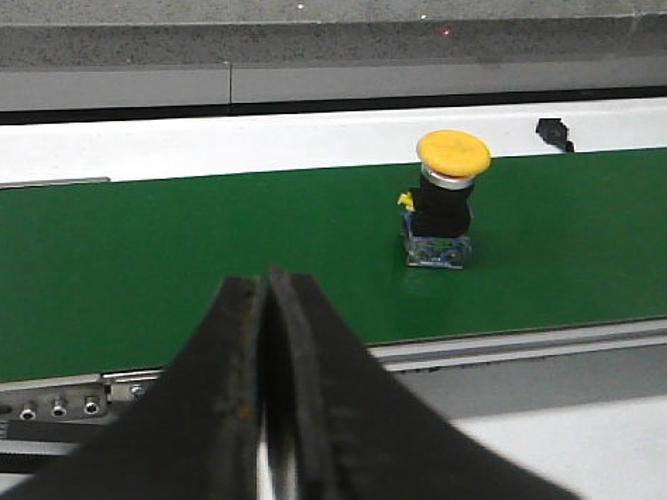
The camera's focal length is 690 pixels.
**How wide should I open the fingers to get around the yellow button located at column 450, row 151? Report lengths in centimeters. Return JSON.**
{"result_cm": 3.7}

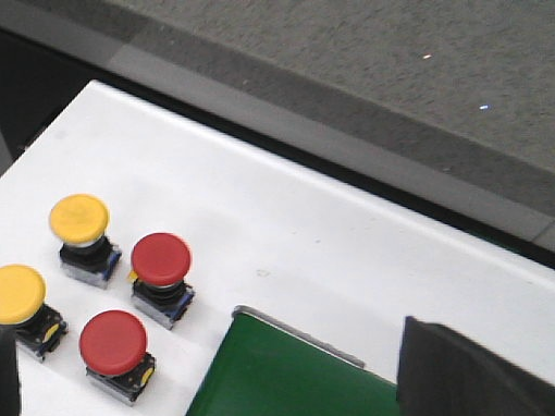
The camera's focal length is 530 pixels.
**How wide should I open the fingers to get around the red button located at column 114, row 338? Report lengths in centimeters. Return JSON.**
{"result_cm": 3.7}

